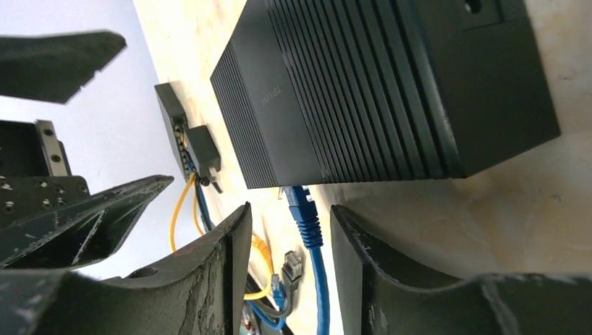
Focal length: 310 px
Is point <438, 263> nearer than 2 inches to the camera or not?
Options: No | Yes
No
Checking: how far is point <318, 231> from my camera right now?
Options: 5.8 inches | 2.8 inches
5.8 inches
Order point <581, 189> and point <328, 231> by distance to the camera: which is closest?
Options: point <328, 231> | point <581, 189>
point <581, 189>
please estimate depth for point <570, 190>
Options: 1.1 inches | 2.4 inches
2.4 inches
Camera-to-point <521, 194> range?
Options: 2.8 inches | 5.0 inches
2.8 inches
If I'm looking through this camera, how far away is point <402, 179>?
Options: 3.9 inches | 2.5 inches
2.5 inches
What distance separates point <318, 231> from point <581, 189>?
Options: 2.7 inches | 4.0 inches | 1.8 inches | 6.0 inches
4.0 inches
